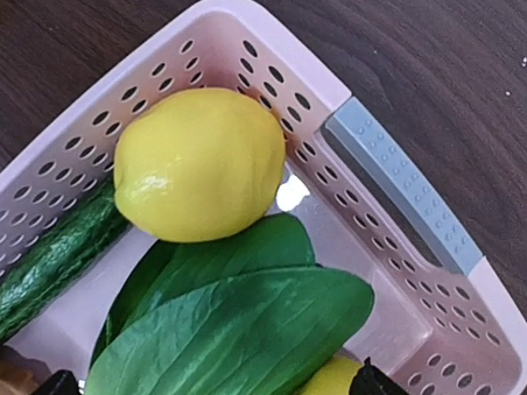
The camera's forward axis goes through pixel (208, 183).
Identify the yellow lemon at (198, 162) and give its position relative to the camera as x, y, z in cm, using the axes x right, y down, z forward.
(-0.4, -0.7, 14.5)
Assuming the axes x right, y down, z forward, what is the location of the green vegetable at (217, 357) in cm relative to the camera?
(0.3, 6.6, 14.1)
